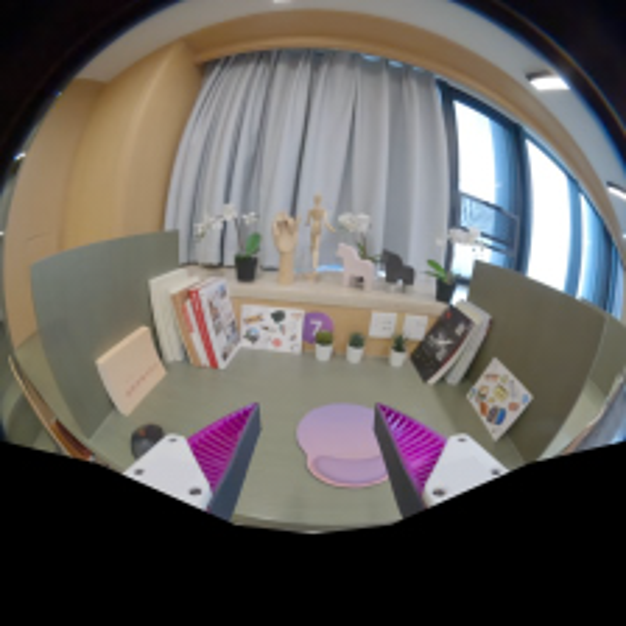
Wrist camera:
### Quick one: the spot at 403,255 or the spot at 345,470, which is farther out from the camera?
spot at 403,255

### Can you tell me whether the spot at 110,378 or the spot at 345,180 is closer to the camera?
spot at 110,378

### camera to the spot at 180,138 longer than camera to the spot at 353,384? Reply YES or NO.
YES.

### What distance is the spot at 230,171 from the camera at? Measure in mm. Number only.
940

